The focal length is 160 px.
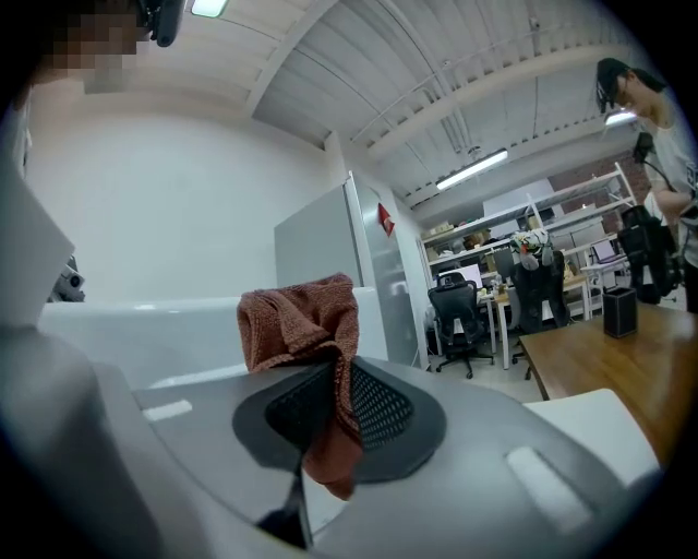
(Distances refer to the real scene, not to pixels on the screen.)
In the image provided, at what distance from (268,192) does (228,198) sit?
301 mm

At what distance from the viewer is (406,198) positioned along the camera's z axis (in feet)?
10.324

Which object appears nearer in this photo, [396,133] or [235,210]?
[235,210]

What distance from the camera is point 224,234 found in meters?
0.808

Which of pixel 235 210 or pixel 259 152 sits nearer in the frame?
pixel 235 210

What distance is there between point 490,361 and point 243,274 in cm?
250.4

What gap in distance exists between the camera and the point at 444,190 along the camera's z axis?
114.12 inches

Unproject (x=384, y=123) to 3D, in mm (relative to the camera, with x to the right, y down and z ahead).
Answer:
(445, -1805, 1530)

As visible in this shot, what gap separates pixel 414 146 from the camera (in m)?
1.898

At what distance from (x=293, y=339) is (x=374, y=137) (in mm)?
2457

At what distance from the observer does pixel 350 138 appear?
1.693 meters

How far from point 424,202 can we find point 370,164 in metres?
1.931

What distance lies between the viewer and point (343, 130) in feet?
5.169

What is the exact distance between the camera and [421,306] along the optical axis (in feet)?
7.316

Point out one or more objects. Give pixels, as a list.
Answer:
- cloth [301,322]
- microwave [164,326]

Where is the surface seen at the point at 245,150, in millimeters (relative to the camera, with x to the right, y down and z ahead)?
(-796, -983, 987)

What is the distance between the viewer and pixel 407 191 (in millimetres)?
2981

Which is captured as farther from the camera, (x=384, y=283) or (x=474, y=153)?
(x=474, y=153)
